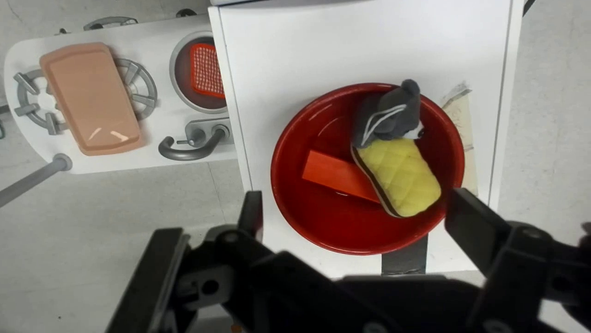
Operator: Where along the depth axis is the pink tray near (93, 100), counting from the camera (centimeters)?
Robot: Looks like 69.9 centimeters.
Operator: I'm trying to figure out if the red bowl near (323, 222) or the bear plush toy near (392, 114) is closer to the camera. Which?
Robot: Going with the bear plush toy.
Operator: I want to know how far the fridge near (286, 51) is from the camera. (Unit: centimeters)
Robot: I'd say 30.1 centimeters.
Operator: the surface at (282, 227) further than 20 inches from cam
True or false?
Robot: False.
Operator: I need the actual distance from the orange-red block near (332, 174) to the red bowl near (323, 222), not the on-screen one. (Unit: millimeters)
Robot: They're about 50 millimeters apart.
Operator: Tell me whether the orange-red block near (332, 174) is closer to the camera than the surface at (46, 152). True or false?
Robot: True.
